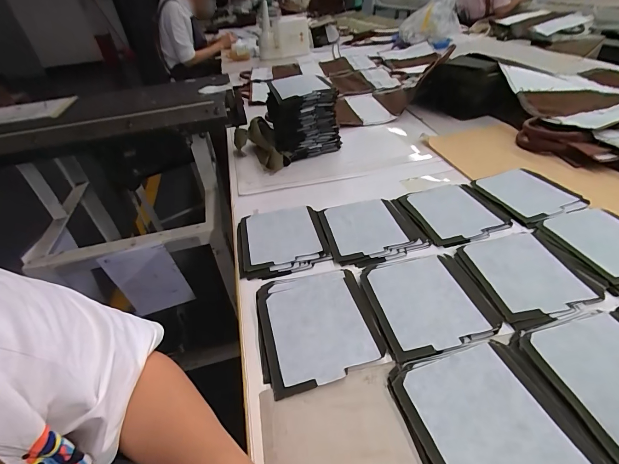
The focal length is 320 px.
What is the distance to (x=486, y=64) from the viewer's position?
821 mm

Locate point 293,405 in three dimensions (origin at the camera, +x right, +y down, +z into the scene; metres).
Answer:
(-0.016, 0.173, 0.322)

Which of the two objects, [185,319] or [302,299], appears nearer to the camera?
[302,299]

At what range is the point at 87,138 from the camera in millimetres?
656

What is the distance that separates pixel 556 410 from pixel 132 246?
768 millimetres

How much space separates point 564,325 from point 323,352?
27.0cm

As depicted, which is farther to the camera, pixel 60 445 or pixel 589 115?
pixel 589 115

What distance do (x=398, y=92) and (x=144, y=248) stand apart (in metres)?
0.929

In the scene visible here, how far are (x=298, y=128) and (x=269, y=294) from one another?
0.423 metres

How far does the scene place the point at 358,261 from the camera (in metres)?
0.476

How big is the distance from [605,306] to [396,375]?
267 mm

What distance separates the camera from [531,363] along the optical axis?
0.337 m

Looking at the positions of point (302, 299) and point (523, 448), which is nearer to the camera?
point (523, 448)

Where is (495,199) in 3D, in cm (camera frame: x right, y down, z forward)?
(32.2, -5.6, 56.1)

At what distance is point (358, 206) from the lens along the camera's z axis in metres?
0.565

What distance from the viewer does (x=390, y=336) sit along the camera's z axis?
1.220ft

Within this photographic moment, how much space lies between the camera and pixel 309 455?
290mm

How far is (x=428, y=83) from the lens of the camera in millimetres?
911

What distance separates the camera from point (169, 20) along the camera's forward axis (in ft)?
5.022

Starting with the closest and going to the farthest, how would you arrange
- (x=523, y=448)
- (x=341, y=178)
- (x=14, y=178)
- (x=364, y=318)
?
(x=523, y=448) < (x=364, y=318) < (x=341, y=178) < (x=14, y=178)

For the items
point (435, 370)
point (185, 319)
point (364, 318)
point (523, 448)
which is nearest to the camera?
point (523, 448)

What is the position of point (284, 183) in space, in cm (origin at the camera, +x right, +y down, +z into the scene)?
(-5.1, -10.0, 66.3)

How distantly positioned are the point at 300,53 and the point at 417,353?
1.435 m
